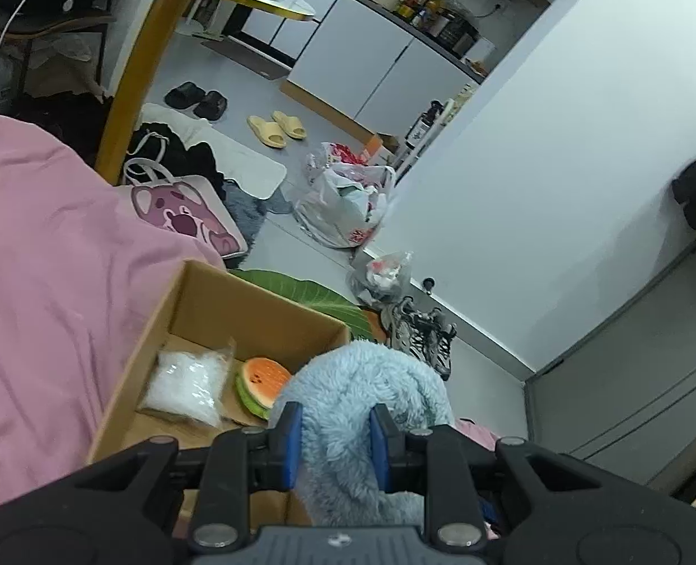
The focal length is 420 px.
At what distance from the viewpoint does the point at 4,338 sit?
0.245 meters

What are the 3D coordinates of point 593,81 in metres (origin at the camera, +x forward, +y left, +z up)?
(0.933, -0.695, 0.583)

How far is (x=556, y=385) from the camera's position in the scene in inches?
54.87

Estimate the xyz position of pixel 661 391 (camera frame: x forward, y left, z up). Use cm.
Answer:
(95.5, -94.2, -30.2)

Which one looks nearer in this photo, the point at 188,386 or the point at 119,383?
the point at 119,383

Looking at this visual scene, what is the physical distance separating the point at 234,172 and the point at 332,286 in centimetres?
53.3

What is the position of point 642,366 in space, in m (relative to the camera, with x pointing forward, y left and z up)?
(1.072, -0.947, -0.248)

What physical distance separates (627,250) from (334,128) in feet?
5.240

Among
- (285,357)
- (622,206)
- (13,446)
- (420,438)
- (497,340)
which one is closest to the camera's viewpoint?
(420,438)

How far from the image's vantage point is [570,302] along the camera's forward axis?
133.4 cm

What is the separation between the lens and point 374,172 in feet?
4.585

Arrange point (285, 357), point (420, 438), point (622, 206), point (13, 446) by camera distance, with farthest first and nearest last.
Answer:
1. point (622, 206)
2. point (285, 357)
3. point (13, 446)
4. point (420, 438)

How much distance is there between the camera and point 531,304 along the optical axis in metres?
1.378

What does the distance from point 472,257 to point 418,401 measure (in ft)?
4.124

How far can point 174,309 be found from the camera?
0.332 metres

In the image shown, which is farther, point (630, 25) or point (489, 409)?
point (489, 409)

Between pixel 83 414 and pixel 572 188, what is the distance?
1304 mm

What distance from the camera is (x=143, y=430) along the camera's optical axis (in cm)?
27.5

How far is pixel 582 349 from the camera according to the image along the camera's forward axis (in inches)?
54.22

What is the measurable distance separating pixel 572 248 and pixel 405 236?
1.846ft

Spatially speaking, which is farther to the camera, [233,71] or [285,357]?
[233,71]

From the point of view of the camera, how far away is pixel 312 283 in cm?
122.3

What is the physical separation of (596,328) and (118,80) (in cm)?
196.7
